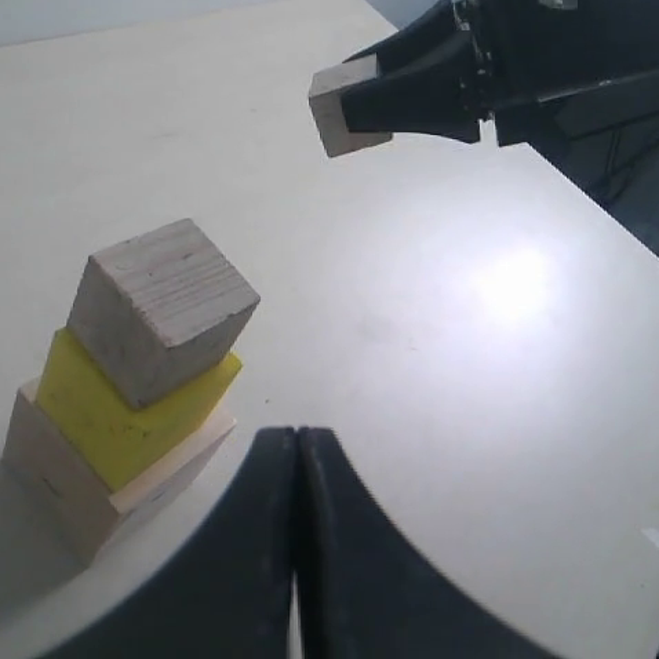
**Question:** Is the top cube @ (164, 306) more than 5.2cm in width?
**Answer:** yes

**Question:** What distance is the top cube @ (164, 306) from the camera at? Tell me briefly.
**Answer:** 25.4cm, roughly.

